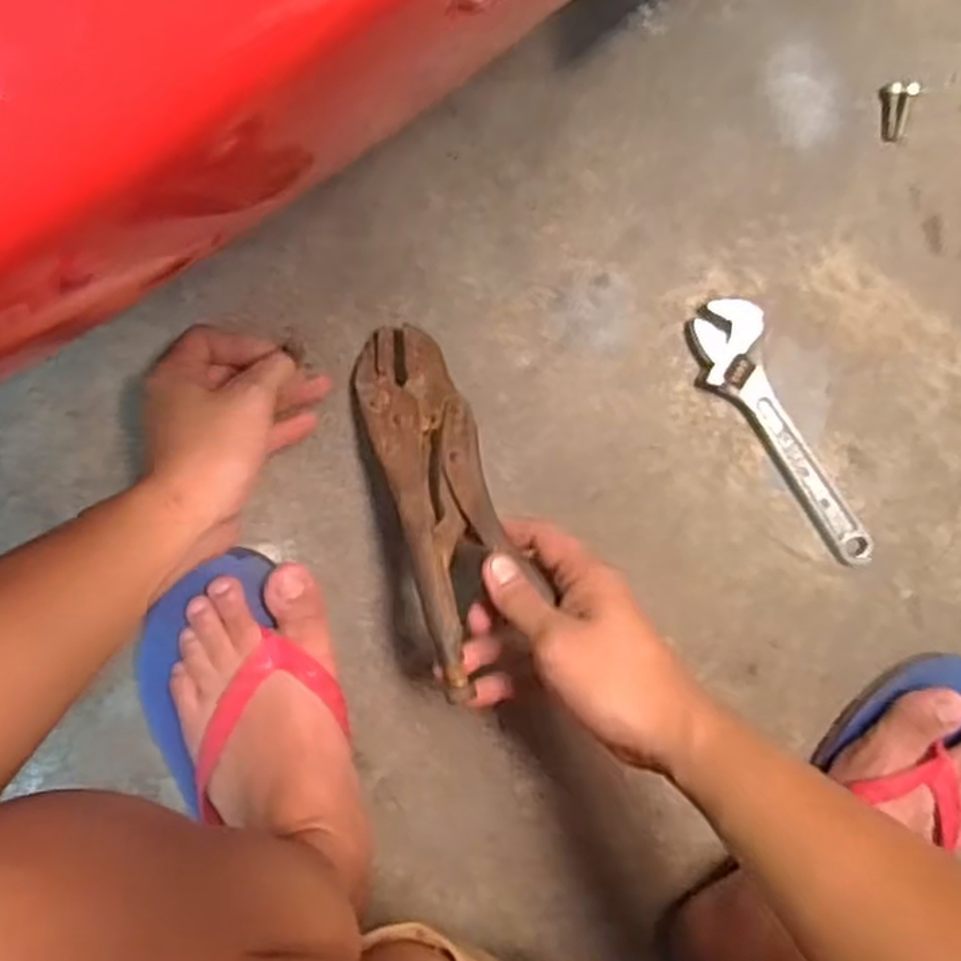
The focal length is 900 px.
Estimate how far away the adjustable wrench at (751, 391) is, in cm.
57.0
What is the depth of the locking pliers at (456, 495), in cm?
52.6
